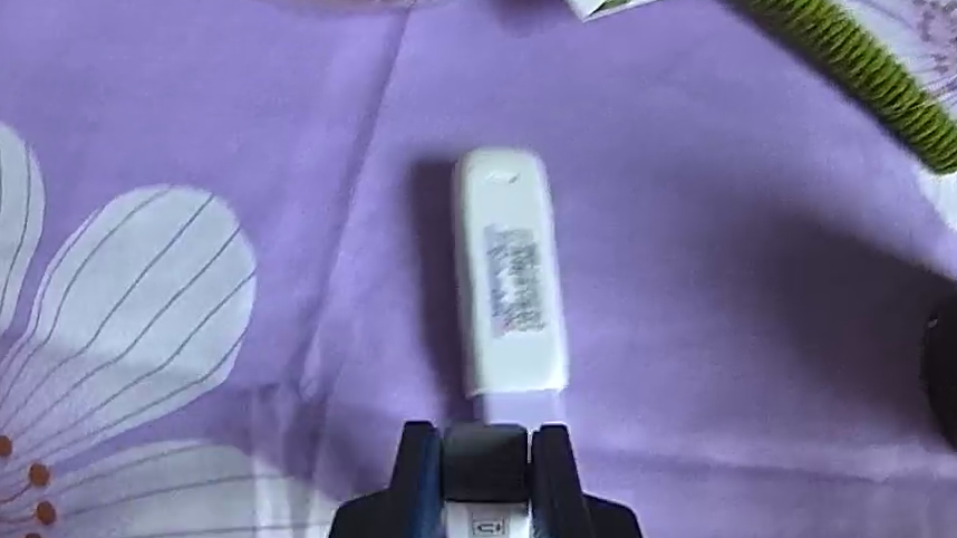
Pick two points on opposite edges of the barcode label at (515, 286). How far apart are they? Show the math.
Actual size ≈ 2.7 cm
Edge pixels: (510, 227), (519, 332)
Size in the image = sqrt((519 - 510)^2 + (332 - 227)^2) = 105 px
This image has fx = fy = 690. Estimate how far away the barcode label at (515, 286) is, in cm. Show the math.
Depth = focal length * actual size / size in the image = 690 * 2.7 / 105 = 17.7 cm
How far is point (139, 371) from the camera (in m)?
0.156
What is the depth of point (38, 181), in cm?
16.9
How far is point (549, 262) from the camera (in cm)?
17.3
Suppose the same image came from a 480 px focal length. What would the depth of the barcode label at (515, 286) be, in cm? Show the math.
Depth = focal length * actual size / size in the image = 480 * 2.7 / 105 = 12.3 cm
